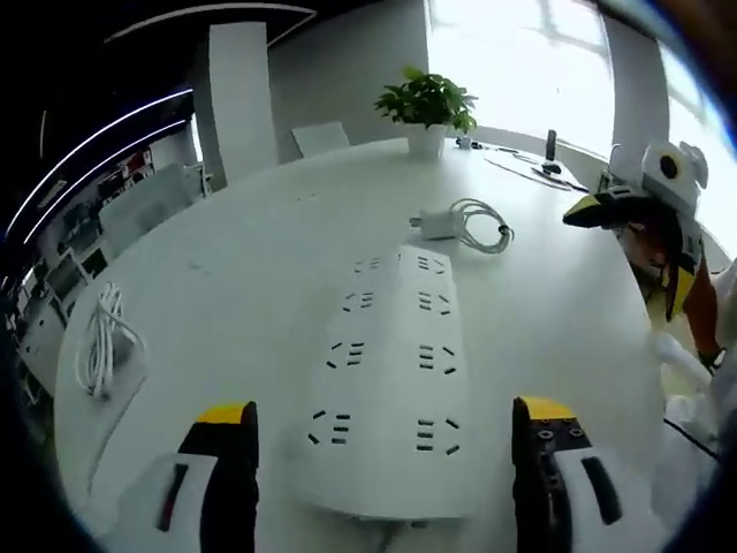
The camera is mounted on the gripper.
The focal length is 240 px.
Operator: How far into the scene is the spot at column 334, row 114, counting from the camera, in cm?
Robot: 224.0 centimetres
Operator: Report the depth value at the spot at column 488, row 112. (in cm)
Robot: 158.3 centimetres
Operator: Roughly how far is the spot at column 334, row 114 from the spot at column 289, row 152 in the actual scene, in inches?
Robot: 31.0 inches
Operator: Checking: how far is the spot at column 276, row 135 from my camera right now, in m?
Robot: 2.431 metres
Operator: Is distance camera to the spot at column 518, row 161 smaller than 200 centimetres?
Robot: yes
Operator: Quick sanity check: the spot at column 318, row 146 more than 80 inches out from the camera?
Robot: no
